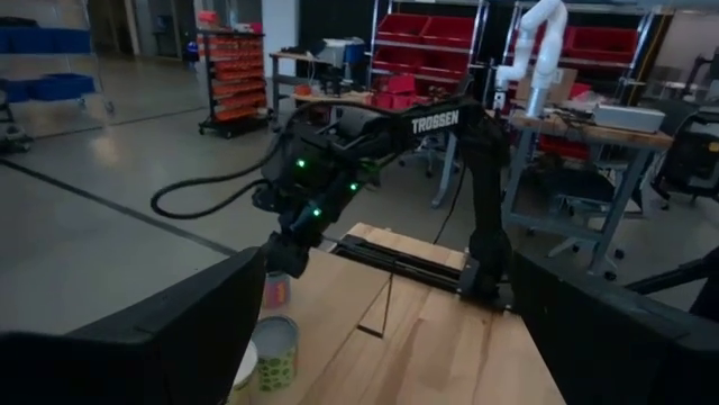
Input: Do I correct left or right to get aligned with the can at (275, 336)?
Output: Left
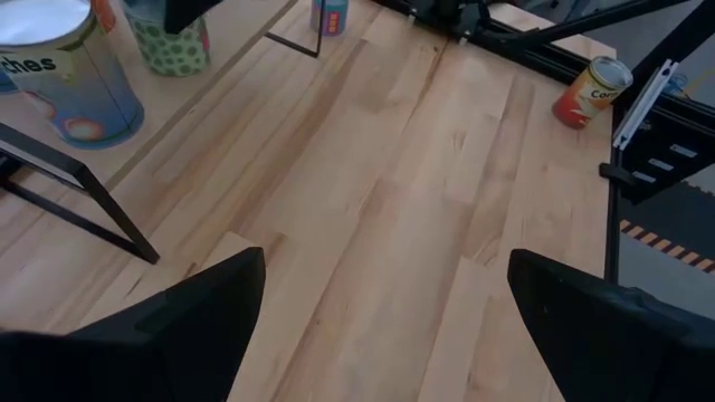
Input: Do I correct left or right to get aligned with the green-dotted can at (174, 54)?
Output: Left
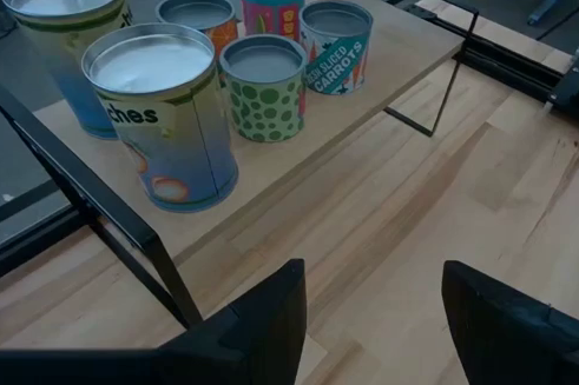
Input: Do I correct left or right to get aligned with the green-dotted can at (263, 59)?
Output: Left
